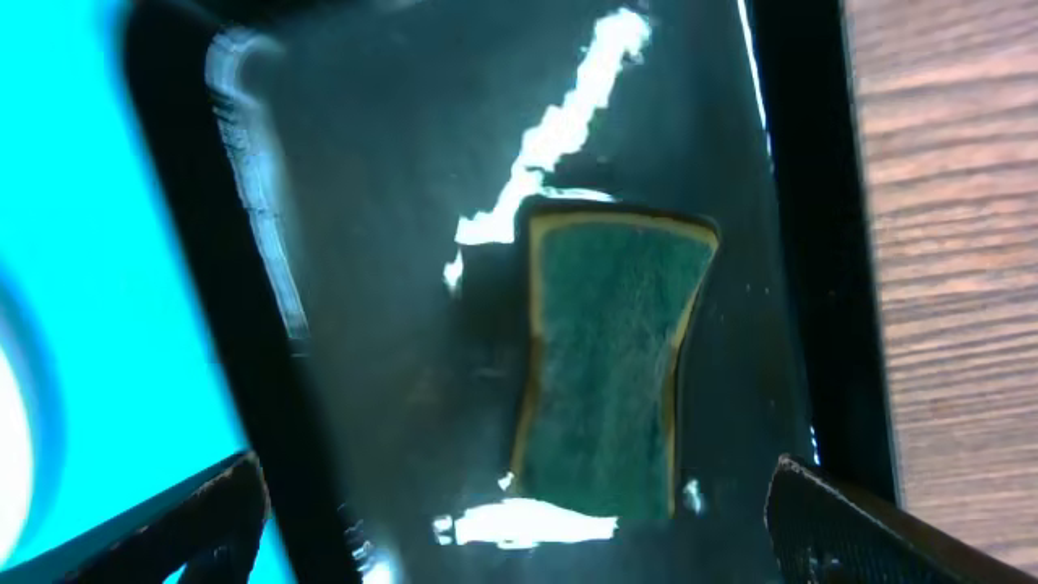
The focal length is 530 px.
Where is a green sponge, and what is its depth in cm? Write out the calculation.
Location: (618, 260)
Edges: (577, 509), (627, 211)
Size in the image = sqrt((627 - 577)**2 + (509 - 211)**2) = 302 px
Actual size ~ 10.1 cm
Distance from the camera = focal length * actual size / size in the image = 530 * 10.1 / 302 = 17.7 cm
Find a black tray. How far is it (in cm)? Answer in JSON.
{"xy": [401, 91], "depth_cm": 17.4}
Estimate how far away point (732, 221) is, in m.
0.171
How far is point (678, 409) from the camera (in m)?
0.187
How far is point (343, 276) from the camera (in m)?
0.191
